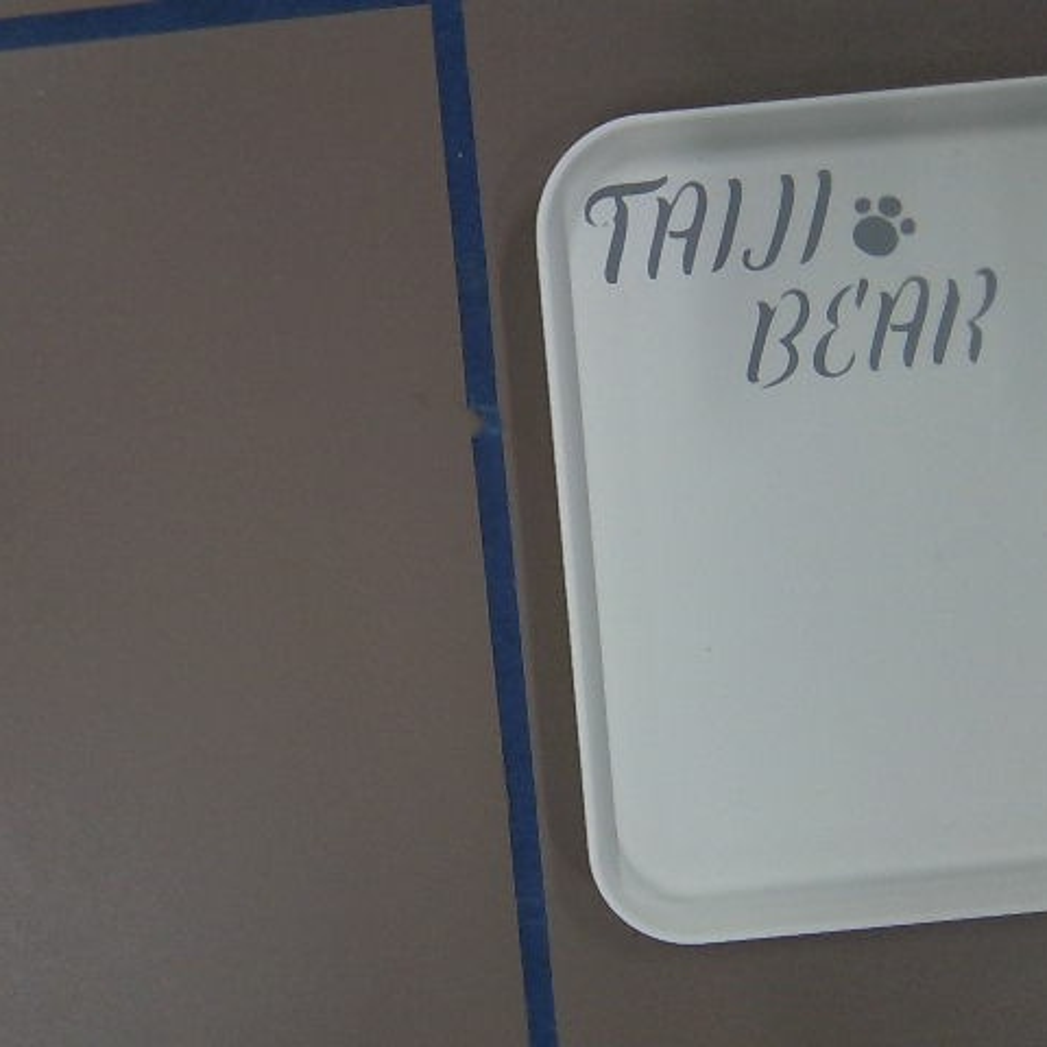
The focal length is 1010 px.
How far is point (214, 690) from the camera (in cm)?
34.2
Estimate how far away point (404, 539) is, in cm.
33.6
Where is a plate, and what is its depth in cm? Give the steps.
Pixel: (851, 633)
Edges: (818, 99), (889, 925)
Size in pixels = √((889 − 818)² + (925 − 99)²) = 829 px
Real size ≈ 26.9 cm
Distance from the camera = focal length × real size / size in pixels = 1010 × 26.9 / 829 = 32.8 cm
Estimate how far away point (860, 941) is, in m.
0.349
